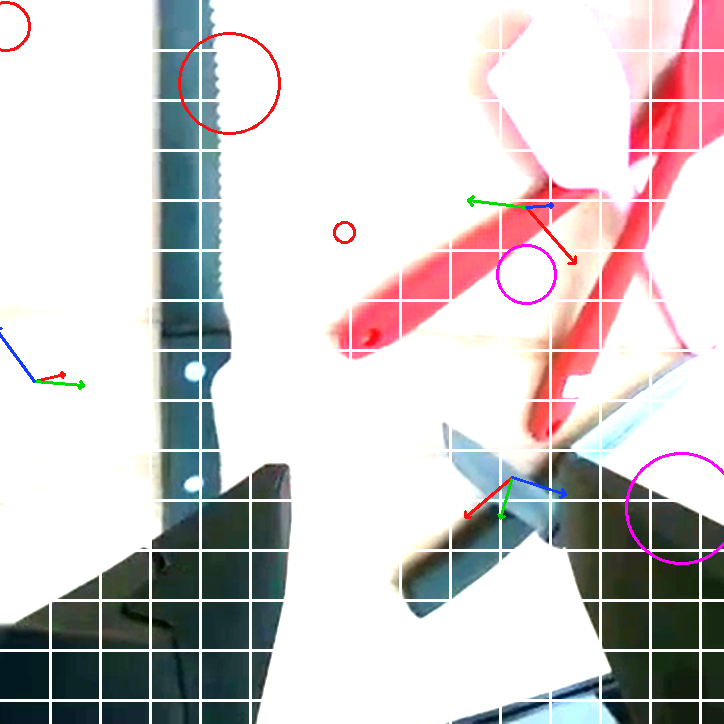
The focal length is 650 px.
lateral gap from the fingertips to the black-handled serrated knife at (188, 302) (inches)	2.3 to the left
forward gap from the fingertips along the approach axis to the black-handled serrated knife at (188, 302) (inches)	3.3
